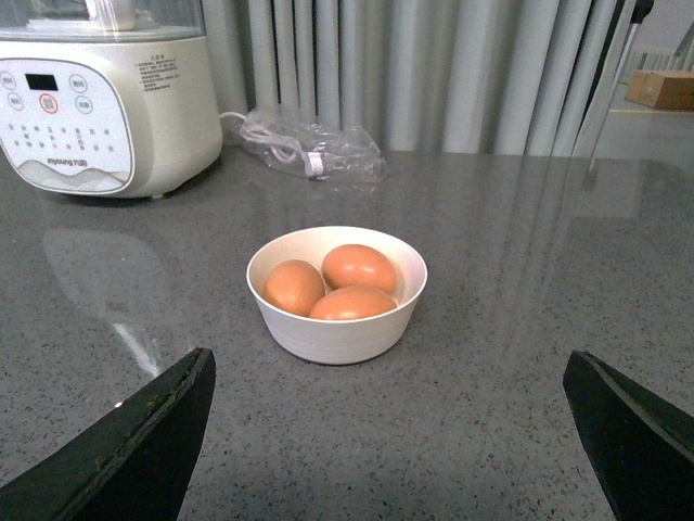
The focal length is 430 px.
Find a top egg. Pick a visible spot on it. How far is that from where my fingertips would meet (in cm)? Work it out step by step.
Where the fingertips would meet: pixel (381, 362), depth: about 10.0 cm
Top egg: pixel (350, 265), depth: about 30.4 cm
Ahead = object depth - fingertip depth = 30.4 - 10.0 = 20.4 cm
Right of the fingertips: about -0.6 cm
Down from the fingertips: about -2.3 cm
Total distance = sqrt(ahead^2 + right^2 + down^2) = sqrt(20.4^2 + (-0.6)^2 + (-2.3)^2) = 20.5 cm
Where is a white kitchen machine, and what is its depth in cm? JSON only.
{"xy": [110, 114], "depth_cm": 41.3}
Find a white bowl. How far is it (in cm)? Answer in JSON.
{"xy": [336, 342], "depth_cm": 24.9}
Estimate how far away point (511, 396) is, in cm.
25.2
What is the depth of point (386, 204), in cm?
50.1
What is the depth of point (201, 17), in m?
0.605
